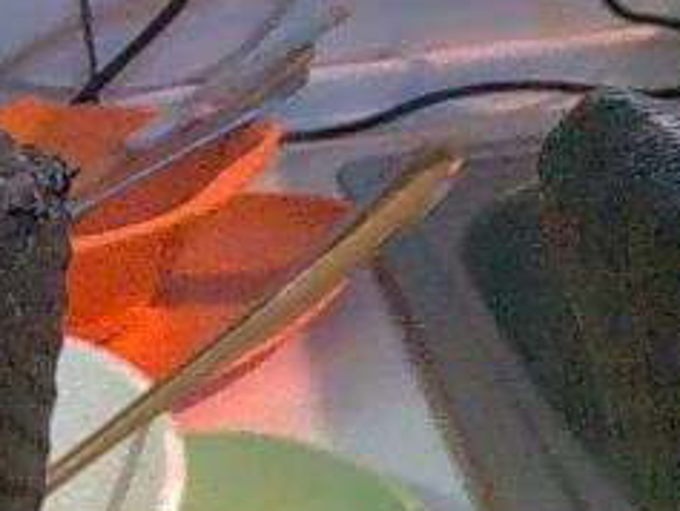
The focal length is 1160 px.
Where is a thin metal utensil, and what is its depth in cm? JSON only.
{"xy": [411, 193], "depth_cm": 20.3}
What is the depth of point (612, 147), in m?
0.089
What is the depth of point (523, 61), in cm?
62.5
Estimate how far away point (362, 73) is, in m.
0.626
